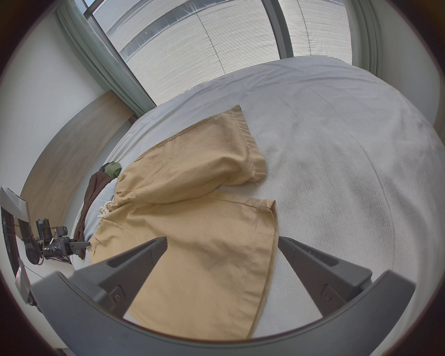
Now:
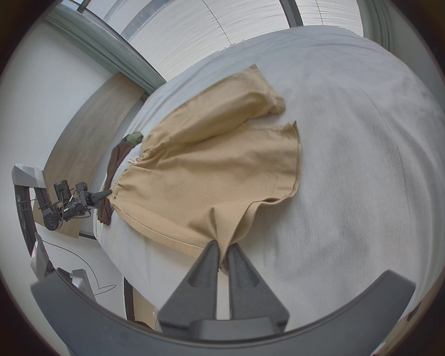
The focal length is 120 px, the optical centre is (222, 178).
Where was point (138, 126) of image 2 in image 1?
[119, 155]
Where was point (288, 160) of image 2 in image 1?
[259, 258]
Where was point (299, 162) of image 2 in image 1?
[273, 259]
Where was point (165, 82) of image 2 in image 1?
[154, 106]
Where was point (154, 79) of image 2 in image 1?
[144, 103]
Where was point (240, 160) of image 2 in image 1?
[207, 244]
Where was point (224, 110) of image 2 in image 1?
[192, 177]
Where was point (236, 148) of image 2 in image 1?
[204, 225]
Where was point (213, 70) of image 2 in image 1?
[197, 104]
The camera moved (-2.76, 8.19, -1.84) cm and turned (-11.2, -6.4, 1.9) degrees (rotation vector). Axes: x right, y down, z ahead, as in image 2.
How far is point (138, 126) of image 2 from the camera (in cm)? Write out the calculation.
Match in image 1: (119, 155)
Lens distortion: too large to triangulate
Depth ~ 63.6 cm
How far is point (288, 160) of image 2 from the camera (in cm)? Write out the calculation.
Match in image 1: (259, 258)
Lens distortion: too large to triangulate
Depth ~ 14.1 cm
